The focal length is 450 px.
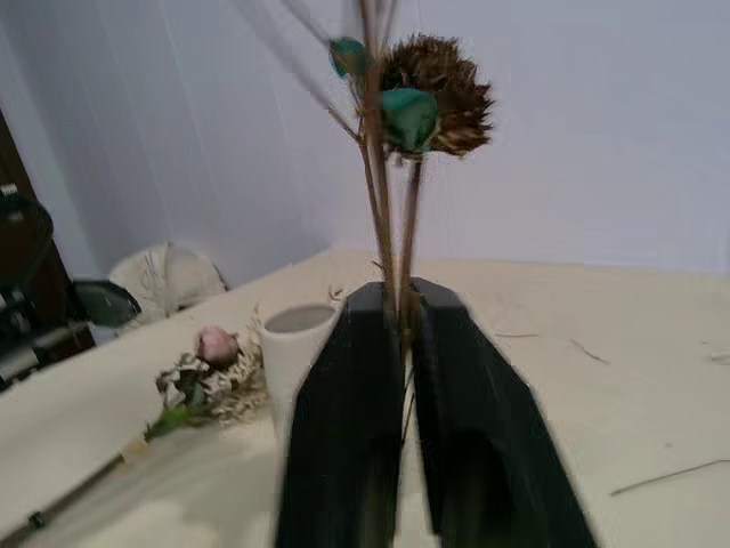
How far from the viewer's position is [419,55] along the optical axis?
0.095 metres

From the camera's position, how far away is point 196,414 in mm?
441

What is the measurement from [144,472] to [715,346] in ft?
1.794

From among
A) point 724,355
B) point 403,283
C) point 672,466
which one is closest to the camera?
point 403,283

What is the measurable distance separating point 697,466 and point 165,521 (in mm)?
386

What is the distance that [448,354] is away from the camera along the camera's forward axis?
0.225 ft

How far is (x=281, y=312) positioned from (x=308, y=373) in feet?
0.819

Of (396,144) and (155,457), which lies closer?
(396,144)

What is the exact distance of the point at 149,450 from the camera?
0.425 meters

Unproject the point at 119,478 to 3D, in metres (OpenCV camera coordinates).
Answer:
(-0.213, 0.183, 0.396)

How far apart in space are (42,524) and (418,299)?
43.5cm

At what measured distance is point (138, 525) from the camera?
346 mm

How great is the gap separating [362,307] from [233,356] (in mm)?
390

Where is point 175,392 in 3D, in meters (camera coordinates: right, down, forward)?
(-0.190, 0.123, 0.463)

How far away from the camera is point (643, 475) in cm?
30.2

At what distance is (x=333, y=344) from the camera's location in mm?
73

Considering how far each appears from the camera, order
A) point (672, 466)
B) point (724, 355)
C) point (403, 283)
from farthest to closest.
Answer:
point (724, 355) → point (672, 466) → point (403, 283)

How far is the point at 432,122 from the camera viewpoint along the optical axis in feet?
0.306

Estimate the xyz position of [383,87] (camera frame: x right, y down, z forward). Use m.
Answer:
(0.005, -0.039, 0.094)

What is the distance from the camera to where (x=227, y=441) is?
416 mm

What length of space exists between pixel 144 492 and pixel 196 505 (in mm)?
58

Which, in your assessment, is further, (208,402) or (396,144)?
(208,402)
